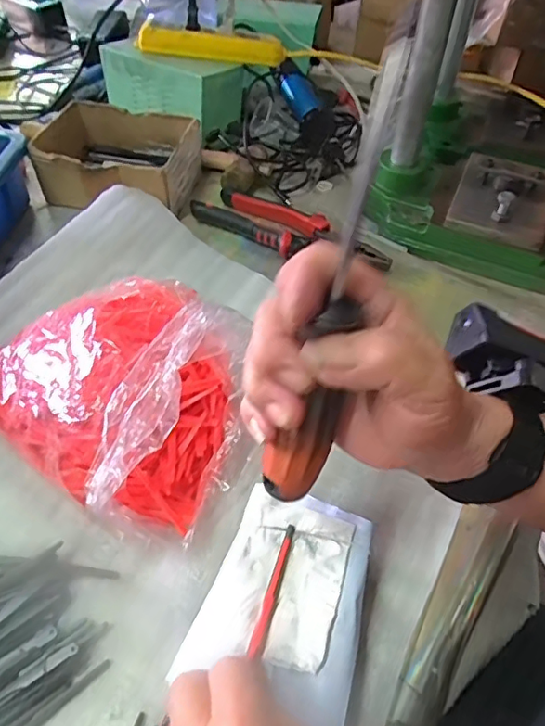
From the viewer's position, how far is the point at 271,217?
604mm

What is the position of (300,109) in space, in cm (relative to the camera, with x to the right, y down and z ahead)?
(3.9, -35.3, 73.8)

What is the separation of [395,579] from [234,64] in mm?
633

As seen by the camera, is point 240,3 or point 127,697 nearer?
point 127,697

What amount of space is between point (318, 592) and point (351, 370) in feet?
0.58

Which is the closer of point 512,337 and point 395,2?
point 512,337

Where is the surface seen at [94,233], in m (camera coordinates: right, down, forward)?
(-0.171, -0.125, 0.513)

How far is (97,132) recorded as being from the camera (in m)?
0.66

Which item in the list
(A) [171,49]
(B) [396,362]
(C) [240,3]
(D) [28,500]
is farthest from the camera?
(C) [240,3]

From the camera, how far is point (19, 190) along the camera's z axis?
1.938ft

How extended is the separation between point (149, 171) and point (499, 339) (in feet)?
1.40

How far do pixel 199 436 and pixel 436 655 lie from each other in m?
0.21

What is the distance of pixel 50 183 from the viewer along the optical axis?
59.7 centimetres

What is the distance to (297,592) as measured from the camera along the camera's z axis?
1.017 feet

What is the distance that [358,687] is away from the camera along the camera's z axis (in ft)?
1.03

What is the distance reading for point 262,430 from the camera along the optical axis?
22.9 centimetres

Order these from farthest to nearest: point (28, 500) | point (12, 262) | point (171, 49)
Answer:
1. point (171, 49)
2. point (12, 262)
3. point (28, 500)

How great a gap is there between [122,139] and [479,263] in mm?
452

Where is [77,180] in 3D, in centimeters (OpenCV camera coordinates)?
(-21.2, -19.9, 58.1)

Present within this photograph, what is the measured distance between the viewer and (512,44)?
2.781 ft

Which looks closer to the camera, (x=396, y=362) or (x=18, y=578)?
(x=396, y=362)

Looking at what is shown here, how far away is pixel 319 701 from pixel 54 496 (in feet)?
0.72

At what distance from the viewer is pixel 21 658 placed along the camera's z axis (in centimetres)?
30.8
